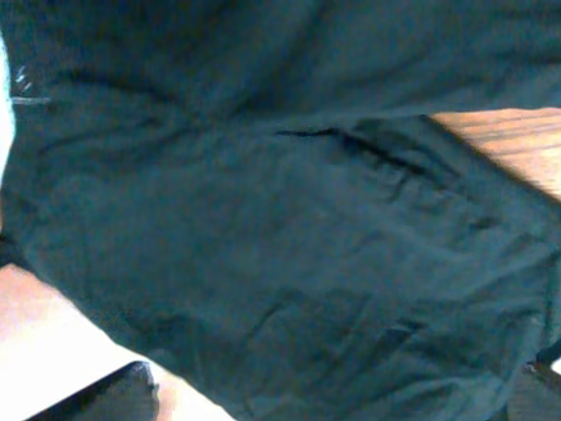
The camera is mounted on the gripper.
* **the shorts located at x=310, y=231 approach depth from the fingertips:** 21.5cm.
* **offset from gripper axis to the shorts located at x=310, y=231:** 1.9cm left, 6.1cm down.
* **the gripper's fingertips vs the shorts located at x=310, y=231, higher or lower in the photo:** Lower.
